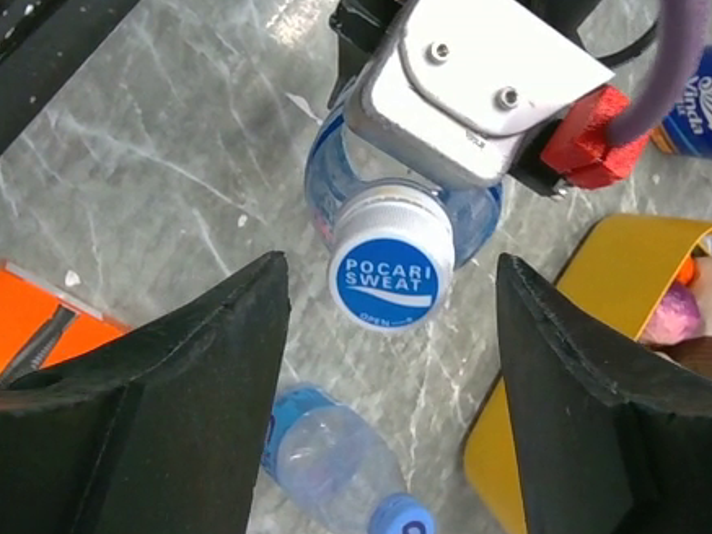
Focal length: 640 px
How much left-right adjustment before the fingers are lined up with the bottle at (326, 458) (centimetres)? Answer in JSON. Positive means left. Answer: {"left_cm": 4.6}
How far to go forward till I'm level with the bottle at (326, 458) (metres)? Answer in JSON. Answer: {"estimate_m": 0.039}
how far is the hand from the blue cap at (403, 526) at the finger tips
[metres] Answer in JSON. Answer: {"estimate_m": 0.238}
